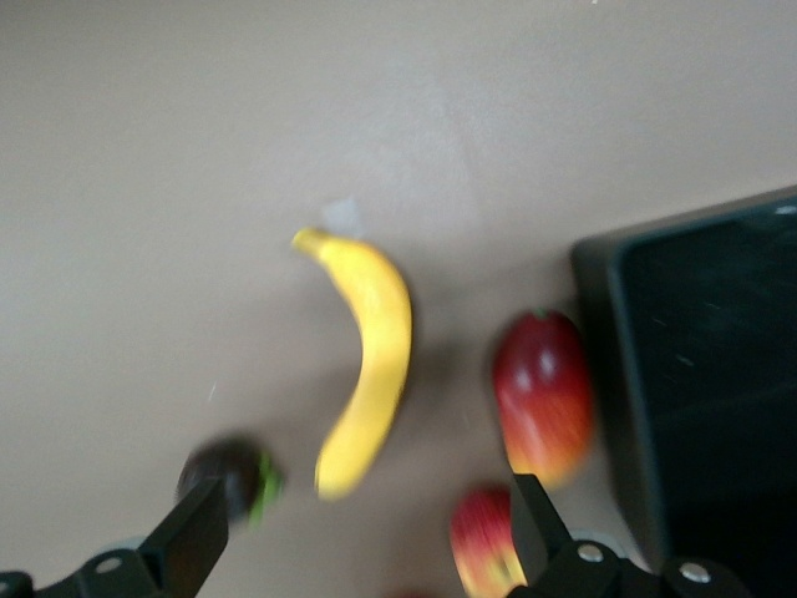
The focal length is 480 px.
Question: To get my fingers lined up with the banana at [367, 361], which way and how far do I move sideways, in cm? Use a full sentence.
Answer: The arm's lateral step to align the jaws with the banana at [367, 361] is 1.3 centimetres left.

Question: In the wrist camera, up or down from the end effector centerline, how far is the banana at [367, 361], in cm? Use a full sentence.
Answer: For the arm to point straight at the banana at [367, 361], its up/down shift in the gripper's own frame is 1.0 centimetres up.

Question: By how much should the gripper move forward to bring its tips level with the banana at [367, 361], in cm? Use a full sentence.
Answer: Looking down the gripper's axis, the fingertips are behind the banana at [367, 361] by 15.8 centimetres.

